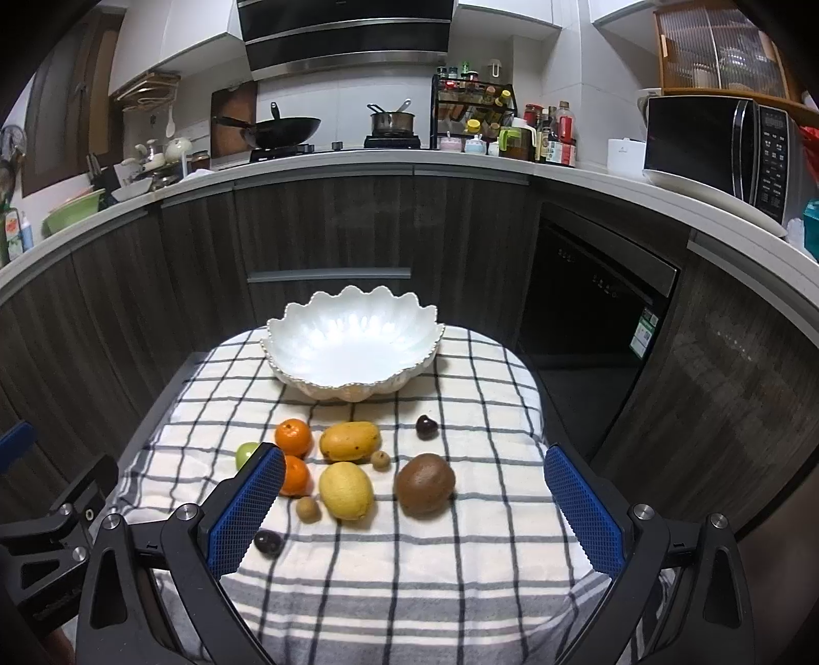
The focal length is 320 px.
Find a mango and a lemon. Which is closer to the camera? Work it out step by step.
Mango: at (351, 441), depth ≈ 34.8 cm
Lemon: at (347, 489), depth ≈ 27.5 cm
Comparison: 27.5 < 34.8
Closer: lemon
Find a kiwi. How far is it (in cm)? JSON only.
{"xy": [424, 484], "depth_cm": 28.9}
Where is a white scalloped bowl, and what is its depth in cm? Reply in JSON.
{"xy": [353, 348], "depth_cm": 54.3}
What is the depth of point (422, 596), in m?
0.226
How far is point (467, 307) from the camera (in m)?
1.104
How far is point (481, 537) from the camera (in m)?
0.278
